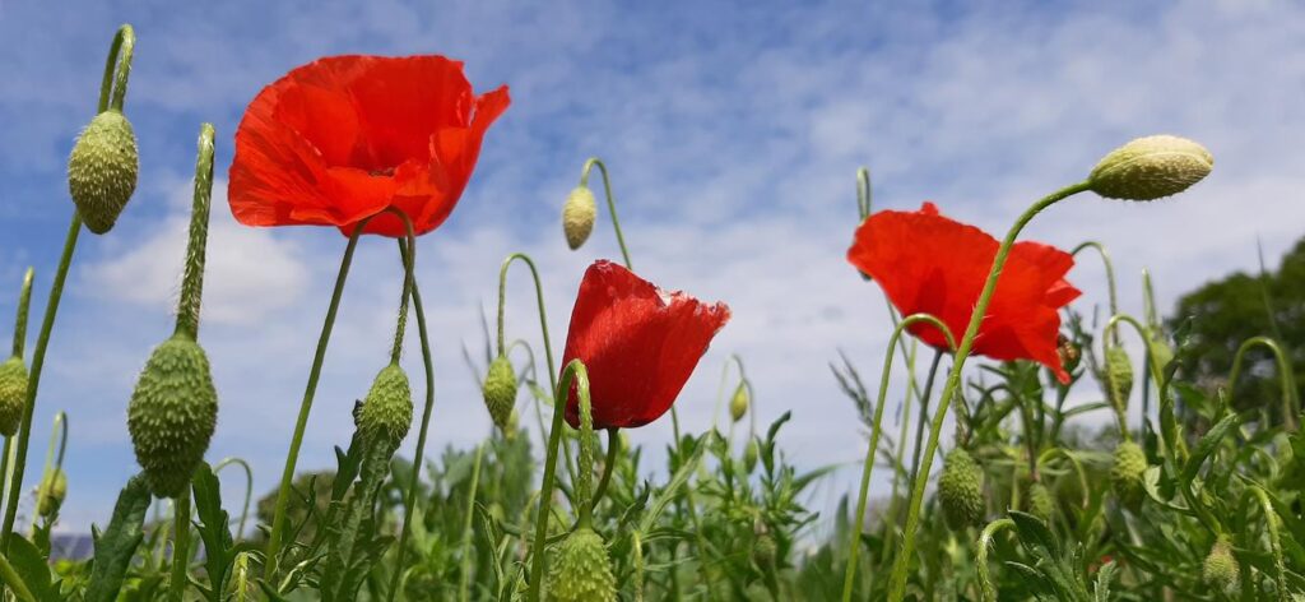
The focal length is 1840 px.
the red poppy flower at pixel [361, 144] length (m):
0.065
the red poppy flower at pixel [361, 144] camera distance (m):
0.444
